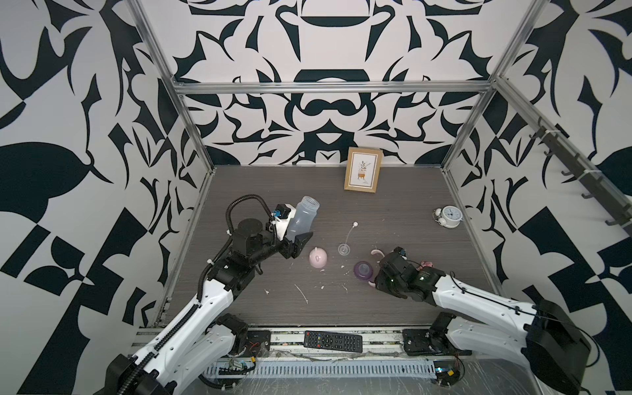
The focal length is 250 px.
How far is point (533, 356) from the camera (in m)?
0.430
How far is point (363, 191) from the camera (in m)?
1.114
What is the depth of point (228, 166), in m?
1.248
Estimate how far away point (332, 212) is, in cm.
107.5
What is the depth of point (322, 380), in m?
0.700
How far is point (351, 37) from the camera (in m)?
0.825
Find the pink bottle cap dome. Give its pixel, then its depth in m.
(318, 257), 0.882 m
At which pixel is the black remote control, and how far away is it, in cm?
(341, 342), 74.5 cm
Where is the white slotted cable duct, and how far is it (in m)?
(416, 368), 0.718 m
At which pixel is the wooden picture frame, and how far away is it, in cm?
(363, 165), 109.1 cm
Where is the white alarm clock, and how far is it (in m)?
(450, 216), 0.999 m
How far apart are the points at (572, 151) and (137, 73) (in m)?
1.249
